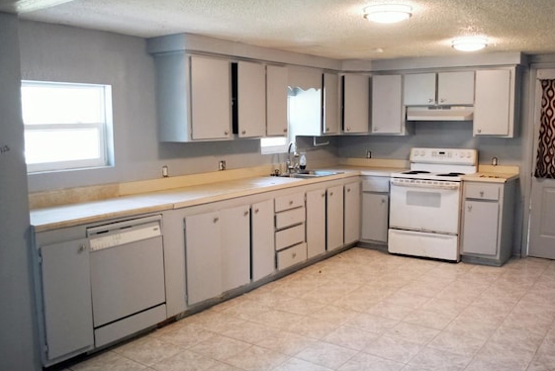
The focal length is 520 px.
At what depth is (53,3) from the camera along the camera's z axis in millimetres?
2673

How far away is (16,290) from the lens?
9.77ft

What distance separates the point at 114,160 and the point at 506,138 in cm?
416

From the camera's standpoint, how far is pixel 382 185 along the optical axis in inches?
234

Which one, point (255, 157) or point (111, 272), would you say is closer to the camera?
point (111, 272)

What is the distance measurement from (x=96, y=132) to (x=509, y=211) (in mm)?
4309

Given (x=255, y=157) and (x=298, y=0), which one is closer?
(x=298, y=0)

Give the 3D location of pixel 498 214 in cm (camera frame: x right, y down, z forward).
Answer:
(226, 29, 534)

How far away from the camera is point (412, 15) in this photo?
3531 millimetres

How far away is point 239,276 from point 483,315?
6.48 feet

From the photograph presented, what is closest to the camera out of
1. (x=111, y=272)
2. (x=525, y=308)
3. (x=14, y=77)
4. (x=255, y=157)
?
(x=14, y=77)

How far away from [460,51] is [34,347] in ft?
15.3

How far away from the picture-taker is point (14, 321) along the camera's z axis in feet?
9.77

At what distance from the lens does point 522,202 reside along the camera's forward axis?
584 cm

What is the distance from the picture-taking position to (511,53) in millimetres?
5350

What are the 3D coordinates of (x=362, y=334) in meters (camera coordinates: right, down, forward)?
(0.61, 1.06, 3.71)

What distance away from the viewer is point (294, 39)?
453 cm

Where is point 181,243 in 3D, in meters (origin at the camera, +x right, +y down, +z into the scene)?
(-0.72, 0.44, 3.91)

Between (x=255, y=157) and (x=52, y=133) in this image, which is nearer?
(x=52, y=133)

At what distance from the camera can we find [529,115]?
571 centimetres

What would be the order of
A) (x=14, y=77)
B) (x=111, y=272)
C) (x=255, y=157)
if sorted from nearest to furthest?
1. (x=14, y=77)
2. (x=111, y=272)
3. (x=255, y=157)

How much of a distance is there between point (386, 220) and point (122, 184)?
308cm

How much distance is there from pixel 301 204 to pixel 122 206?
6.47ft
